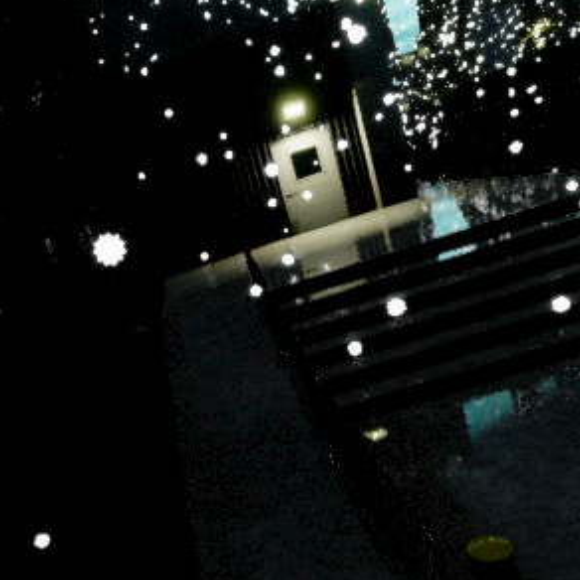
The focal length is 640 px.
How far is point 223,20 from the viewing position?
31.6 metres

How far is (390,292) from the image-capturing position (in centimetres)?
1028

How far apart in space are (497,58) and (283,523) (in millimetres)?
90657

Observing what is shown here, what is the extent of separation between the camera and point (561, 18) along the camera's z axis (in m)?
87.9

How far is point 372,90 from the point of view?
16.7 m

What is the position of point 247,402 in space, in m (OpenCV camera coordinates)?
(-0.54, 1.35, 7.53)

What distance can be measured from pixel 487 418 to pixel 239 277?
21.0ft

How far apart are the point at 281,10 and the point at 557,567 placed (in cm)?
3070

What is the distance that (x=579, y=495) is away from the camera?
18.8 ft

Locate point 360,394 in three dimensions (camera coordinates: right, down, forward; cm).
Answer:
(86, 139, 851)

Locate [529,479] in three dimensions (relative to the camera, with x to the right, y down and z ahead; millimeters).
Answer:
(2102, 1745, 6129)

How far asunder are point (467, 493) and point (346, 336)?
372 cm

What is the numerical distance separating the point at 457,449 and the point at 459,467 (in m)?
0.39

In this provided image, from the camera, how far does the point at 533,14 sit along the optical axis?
80087mm

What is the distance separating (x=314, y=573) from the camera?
5042 mm

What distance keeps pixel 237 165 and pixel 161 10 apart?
59.9 feet

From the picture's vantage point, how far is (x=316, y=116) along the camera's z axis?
660 inches

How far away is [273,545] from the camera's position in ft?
17.7
